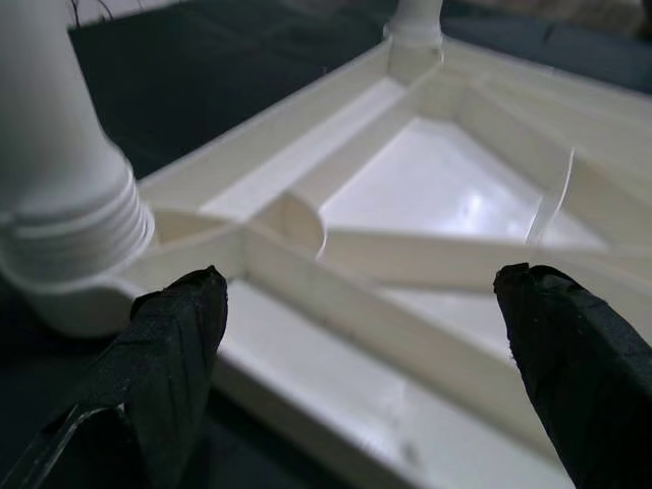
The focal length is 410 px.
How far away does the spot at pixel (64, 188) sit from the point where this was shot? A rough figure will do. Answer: Roughly 13 cm.
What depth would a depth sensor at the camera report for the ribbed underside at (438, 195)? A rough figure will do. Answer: Roughly 27 cm.
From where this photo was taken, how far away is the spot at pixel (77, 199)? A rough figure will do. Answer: Roughly 13 cm.
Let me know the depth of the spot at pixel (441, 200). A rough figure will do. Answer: Roughly 26 cm.
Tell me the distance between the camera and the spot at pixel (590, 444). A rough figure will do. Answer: Roughly 7 cm.
